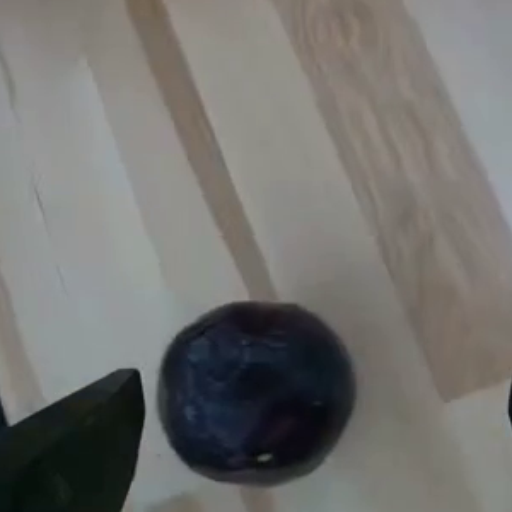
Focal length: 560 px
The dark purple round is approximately six centimetres in width.
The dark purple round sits seventeen centimetres from the camera.
